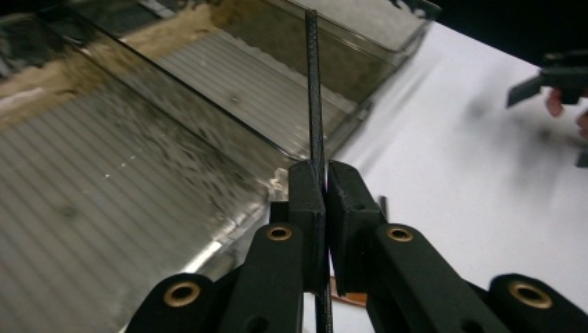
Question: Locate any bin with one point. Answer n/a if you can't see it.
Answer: x=104, y=188

